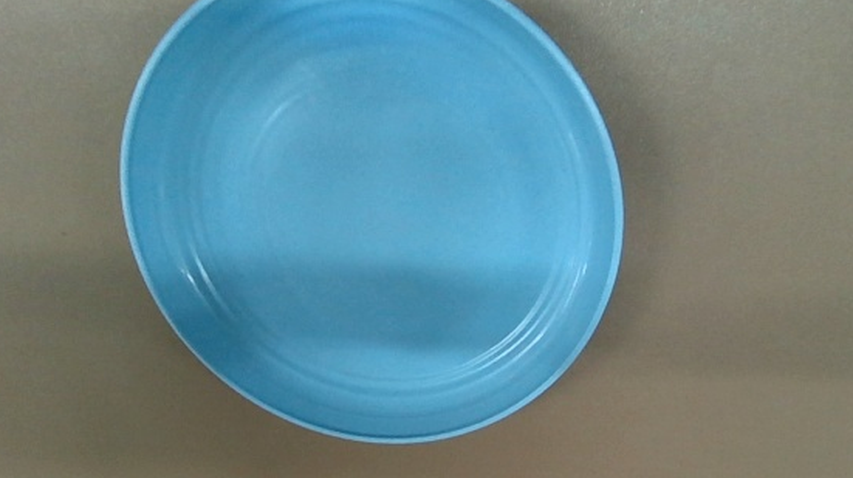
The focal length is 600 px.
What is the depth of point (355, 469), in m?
0.32
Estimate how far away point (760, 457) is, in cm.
28.6
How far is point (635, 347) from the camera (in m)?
0.27
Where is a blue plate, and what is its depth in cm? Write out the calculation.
Pixel: (369, 175)
Edge pixels: (188, 11), (554, 378)
Size in pixels = √((554 - 188)² + (378 - 11)²) = 518 px
Physical size ≈ 19.3 cm
Depth = focal length · physical size / size in pixels = 600 · 19.3 / 518 = 22.4 cm
